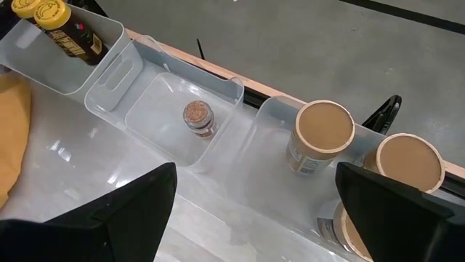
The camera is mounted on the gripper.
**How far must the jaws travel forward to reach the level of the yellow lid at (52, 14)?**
298 mm in the pointing direction.

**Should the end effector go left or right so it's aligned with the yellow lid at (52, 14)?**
Hmm, left.

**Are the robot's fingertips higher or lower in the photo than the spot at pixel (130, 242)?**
In the photo, the robot's fingertips appear higher than the spot at pixel (130, 242).

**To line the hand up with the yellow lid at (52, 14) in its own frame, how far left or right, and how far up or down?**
It's 290 mm to the left and 99 mm up.

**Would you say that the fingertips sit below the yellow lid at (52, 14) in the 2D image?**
Yes.

